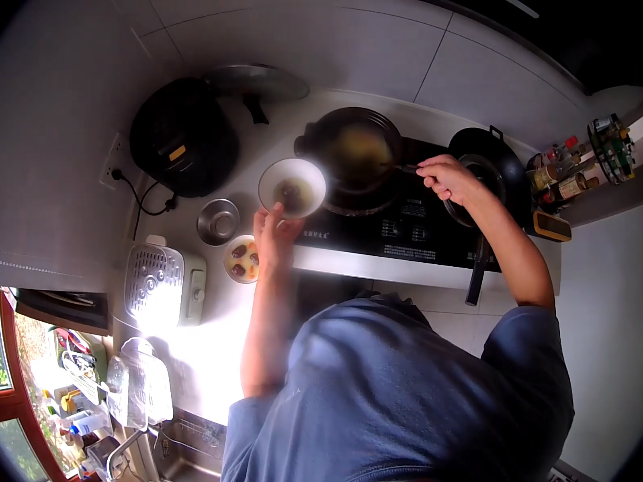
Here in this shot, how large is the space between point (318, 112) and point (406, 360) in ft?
2.416

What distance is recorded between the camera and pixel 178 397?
67.0cm

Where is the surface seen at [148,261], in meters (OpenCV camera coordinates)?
(-0.489, 0.058, 0.574)

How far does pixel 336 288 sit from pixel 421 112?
3.124 ft

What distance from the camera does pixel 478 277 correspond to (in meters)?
0.497

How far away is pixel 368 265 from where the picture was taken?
0.659 metres

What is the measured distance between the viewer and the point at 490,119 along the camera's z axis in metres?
0.731

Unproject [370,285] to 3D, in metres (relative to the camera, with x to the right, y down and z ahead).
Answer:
(0.295, 0.273, 1.471)

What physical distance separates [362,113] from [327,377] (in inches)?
22.03

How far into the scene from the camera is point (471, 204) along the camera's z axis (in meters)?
0.356

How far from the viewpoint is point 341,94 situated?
0.693 meters

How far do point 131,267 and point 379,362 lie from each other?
0.701 m

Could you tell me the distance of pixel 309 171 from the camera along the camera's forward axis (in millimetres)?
451

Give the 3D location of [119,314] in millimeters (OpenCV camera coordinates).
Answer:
(-629, 231, 552)

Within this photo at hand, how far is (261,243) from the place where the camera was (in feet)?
1.352

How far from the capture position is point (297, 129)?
0.765m

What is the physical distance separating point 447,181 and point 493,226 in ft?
0.369

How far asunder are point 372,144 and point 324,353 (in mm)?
476
